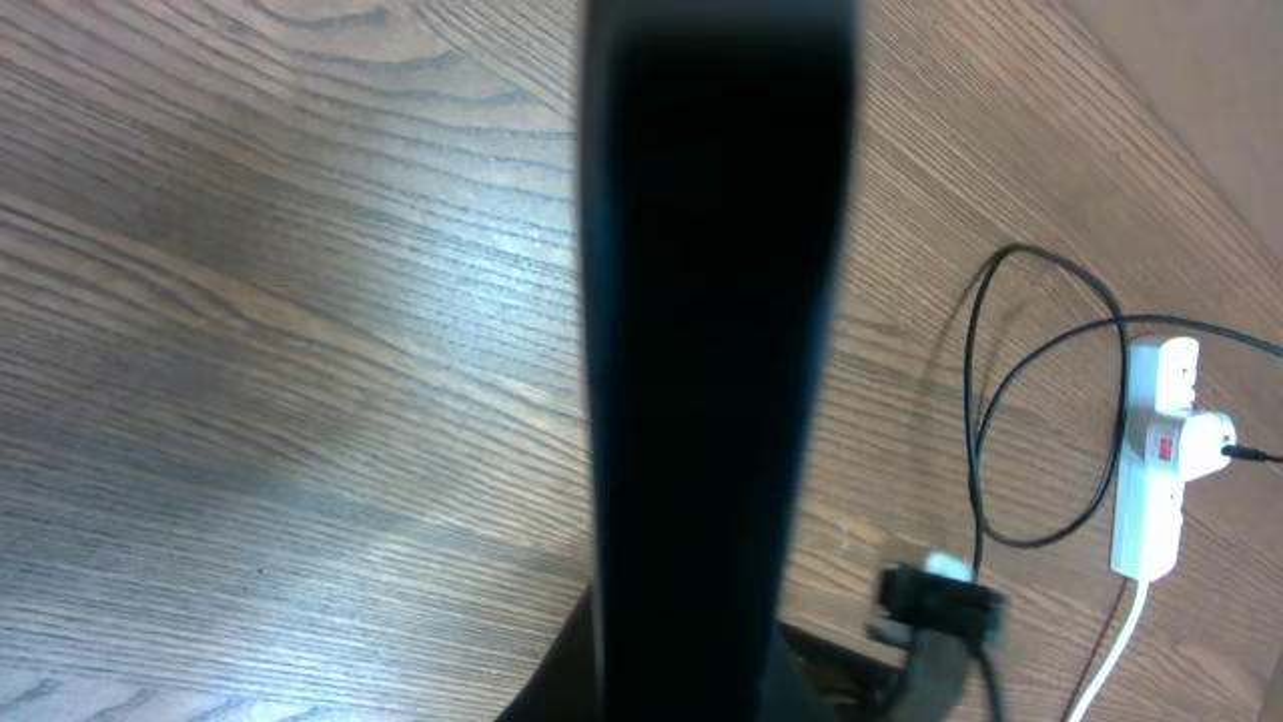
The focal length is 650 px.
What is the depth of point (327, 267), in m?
0.262
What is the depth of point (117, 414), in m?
0.237
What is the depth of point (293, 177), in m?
0.252
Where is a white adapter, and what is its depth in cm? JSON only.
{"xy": [1169, 454], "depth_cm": 49.6}
